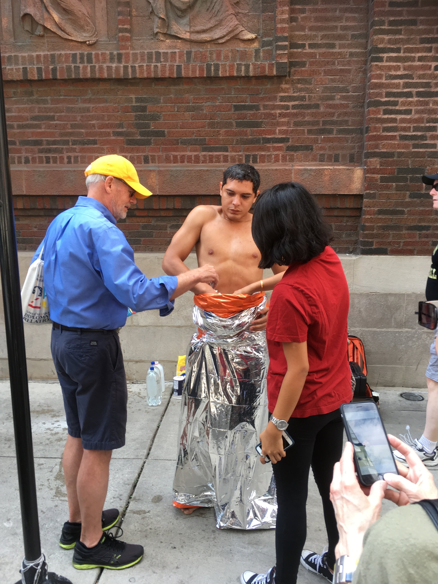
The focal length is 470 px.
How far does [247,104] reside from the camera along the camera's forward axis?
464cm

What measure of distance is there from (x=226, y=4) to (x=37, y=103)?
6.91 feet

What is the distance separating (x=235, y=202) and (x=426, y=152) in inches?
105

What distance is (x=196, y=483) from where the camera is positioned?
276cm

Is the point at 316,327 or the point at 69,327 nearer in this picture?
the point at 316,327

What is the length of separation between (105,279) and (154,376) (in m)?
2.65

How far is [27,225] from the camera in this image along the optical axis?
4961 millimetres

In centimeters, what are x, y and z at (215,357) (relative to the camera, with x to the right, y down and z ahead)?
(-2, 36, 257)

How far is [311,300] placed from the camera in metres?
1.71

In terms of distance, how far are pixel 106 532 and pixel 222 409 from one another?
0.93 m

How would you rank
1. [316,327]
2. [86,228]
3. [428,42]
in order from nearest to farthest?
[316,327] < [86,228] < [428,42]

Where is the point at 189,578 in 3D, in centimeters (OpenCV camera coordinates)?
(-14, 139, 230)

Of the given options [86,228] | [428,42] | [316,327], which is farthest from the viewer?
[428,42]

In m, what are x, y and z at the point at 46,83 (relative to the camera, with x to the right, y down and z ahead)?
(-1.73, -2.09, 4.73)

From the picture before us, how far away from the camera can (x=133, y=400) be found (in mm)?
4500

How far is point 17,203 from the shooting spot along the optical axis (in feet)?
16.0

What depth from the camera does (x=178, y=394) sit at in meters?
4.54

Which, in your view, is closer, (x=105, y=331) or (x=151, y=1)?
(x=105, y=331)

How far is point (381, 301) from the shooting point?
4734 mm

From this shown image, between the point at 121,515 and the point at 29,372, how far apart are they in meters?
2.71

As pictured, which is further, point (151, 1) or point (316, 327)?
point (151, 1)

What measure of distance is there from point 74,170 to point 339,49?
285 cm

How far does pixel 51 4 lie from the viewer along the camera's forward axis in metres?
4.57
